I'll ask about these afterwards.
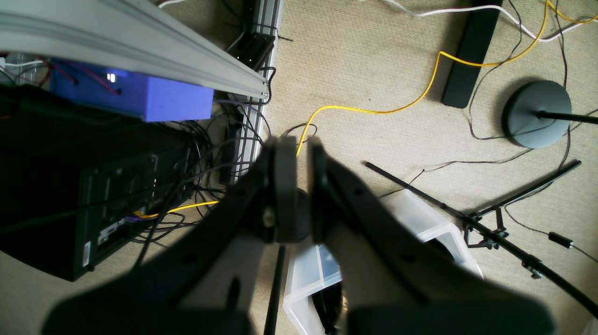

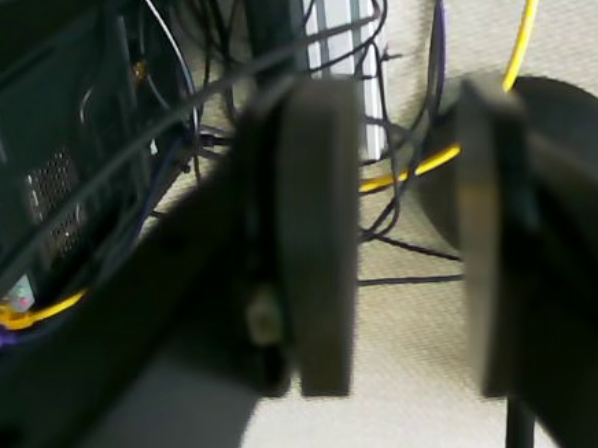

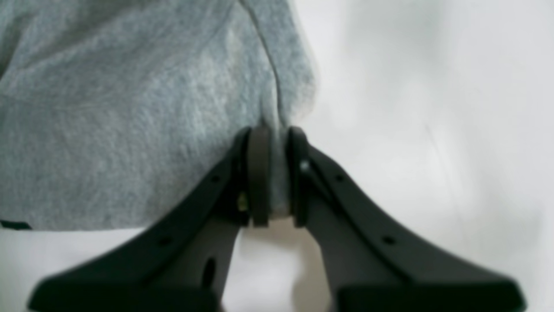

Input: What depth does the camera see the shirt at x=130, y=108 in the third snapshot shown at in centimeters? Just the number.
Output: 11.5
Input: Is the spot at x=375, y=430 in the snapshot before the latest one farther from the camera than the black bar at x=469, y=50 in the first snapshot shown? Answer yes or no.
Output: yes
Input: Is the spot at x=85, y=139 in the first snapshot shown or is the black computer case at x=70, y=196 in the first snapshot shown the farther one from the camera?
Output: spot at x=85, y=139 in the first snapshot shown
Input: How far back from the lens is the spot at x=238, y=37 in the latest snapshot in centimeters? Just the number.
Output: 11.0
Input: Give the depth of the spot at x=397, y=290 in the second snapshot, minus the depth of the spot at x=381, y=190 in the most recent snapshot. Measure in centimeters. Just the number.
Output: 78.5
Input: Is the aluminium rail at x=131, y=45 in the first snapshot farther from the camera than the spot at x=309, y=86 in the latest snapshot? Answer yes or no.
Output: yes
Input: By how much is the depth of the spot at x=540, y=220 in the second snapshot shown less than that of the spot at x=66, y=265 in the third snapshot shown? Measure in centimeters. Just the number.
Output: 3.9
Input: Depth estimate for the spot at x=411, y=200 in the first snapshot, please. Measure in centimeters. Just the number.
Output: 83.4
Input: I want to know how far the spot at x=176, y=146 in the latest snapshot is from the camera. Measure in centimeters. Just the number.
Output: 11.4
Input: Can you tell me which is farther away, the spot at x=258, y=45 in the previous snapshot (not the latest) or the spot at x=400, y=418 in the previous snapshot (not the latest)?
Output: spot at x=400, y=418 in the previous snapshot (not the latest)
